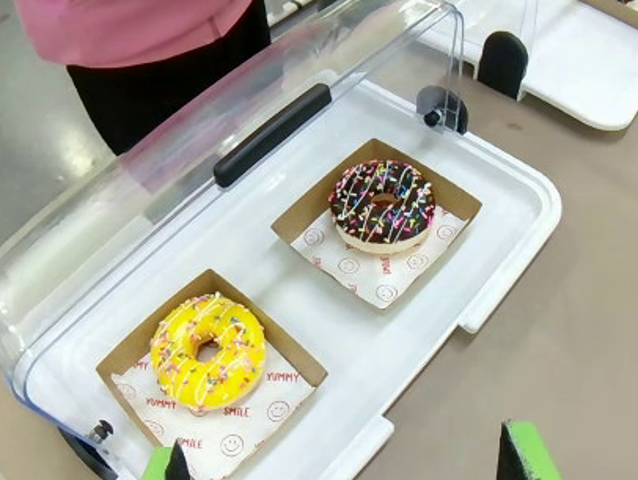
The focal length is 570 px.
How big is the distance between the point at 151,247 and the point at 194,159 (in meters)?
0.059

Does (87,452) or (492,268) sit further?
(492,268)

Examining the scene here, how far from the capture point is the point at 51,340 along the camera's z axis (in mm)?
310

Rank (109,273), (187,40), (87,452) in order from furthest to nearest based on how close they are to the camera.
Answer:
(187,40) > (87,452) > (109,273)

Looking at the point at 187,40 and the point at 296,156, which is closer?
the point at 296,156

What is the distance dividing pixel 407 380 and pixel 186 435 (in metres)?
0.178

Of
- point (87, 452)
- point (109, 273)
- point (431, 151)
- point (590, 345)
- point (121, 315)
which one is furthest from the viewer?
point (431, 151)

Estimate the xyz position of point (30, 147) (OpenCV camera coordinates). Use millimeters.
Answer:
(-1022, -340, 1833)

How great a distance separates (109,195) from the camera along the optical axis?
0.334m

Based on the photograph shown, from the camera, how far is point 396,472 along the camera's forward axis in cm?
40.3

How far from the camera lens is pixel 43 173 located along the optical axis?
1753 millimetres

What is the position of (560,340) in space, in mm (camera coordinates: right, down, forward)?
(206, 84, 452)

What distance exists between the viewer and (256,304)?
45.5 cm

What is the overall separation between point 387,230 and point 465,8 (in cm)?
28.8

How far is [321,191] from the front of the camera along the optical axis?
1.708 feet

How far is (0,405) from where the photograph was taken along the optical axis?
0.459m

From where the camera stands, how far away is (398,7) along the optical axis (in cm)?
41.6

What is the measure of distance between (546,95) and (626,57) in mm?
187

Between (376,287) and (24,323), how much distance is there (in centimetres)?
28.4

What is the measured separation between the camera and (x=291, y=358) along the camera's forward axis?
44.3 centimetres

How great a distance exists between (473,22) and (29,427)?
2.015 feet

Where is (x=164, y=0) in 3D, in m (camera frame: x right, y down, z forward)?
(-0.183, -0.284, 0.620)

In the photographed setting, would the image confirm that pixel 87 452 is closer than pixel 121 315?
Yes
